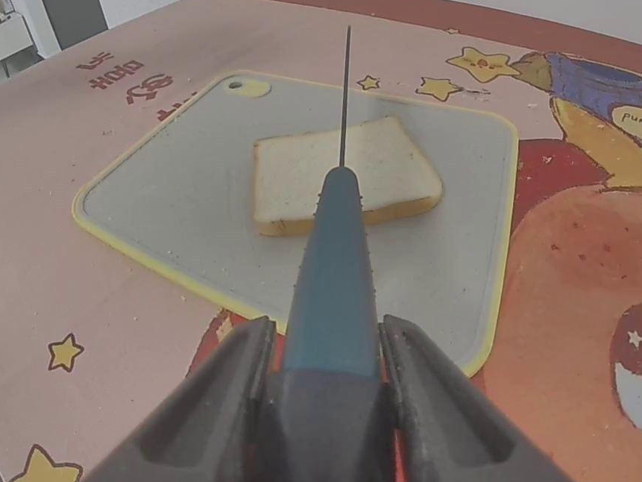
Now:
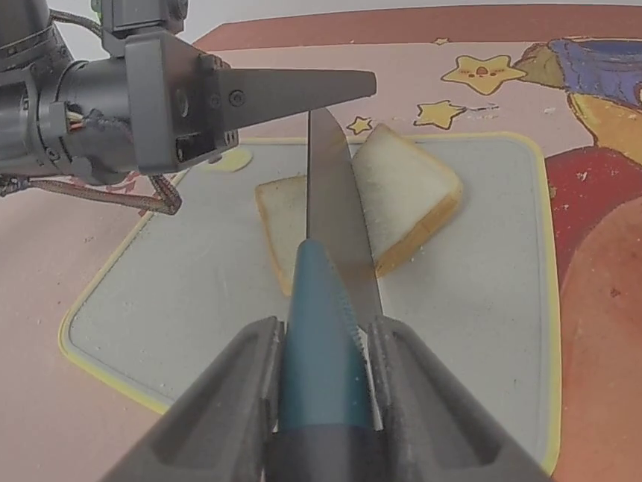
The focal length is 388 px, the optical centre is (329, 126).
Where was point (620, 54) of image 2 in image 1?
[605, 77]
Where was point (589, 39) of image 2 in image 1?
[581, 59]
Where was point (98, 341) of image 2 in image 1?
[110, 214]
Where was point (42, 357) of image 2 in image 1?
[52, 223]
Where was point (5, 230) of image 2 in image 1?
[20, 115]
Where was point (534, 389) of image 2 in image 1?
[478, 298]
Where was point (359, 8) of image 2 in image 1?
out of view
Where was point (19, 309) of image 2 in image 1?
[31, 182]
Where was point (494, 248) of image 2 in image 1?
[464, 194]
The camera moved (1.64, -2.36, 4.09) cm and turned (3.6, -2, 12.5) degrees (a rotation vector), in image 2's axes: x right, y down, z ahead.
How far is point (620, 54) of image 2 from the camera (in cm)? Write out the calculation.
Same point in image 1: (605, 77)
Lens distortion: too large to triangulate
Depth ≈ 27.5 cm
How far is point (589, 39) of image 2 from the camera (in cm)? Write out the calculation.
Same point in image 1: (581, 59)
Lens distortion: too large to triangulate
Depth ≈ 30.5 cm
